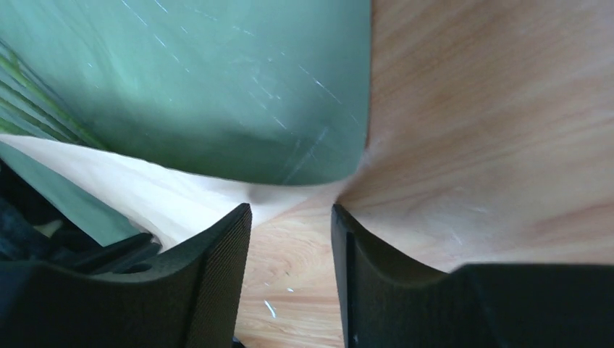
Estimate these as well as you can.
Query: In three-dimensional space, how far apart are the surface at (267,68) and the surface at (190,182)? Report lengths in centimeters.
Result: I'd say 10.0 cm.
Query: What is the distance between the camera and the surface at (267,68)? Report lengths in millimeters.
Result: I'd estimate 116 mm.
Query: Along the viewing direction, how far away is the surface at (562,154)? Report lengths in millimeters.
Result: That's 86 mm.
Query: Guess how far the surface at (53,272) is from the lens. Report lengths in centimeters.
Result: 3.4 cm or so.
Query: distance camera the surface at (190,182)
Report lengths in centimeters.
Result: 18.7 cm from the camera.
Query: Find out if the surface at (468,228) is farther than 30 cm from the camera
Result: no
